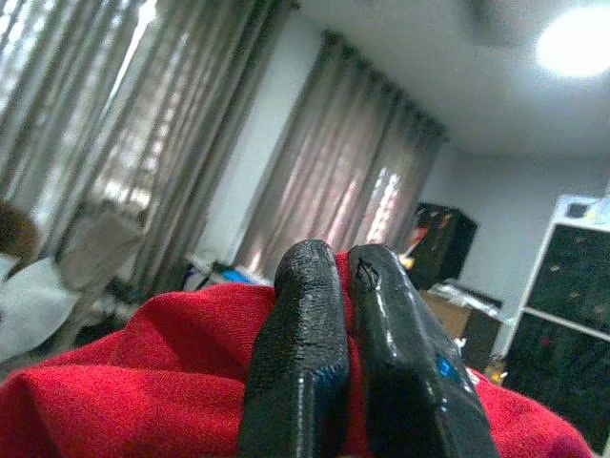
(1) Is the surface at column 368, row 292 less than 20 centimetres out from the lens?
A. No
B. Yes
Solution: B. Yes
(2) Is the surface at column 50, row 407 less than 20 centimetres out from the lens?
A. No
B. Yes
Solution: B. Yes
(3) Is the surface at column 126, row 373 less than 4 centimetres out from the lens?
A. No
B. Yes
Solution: A. No
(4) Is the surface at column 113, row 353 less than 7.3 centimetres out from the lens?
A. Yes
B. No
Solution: B. No
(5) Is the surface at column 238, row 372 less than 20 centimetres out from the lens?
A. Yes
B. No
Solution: A. Yes
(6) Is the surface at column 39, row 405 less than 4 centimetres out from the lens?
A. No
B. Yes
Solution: A. No
